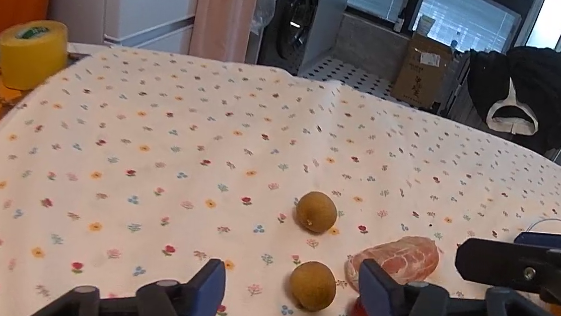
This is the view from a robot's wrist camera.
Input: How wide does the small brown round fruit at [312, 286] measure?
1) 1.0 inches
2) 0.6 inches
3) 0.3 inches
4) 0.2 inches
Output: 1) 1.0 inches
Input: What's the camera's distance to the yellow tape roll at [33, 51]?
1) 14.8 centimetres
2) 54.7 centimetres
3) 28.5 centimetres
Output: 3) 28.5 centimetres
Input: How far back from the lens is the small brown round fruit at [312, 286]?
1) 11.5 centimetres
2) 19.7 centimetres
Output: 2) 19.7 centimetres
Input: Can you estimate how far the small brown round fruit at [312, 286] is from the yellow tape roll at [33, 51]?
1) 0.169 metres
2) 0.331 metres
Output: 2) 0.331 metres
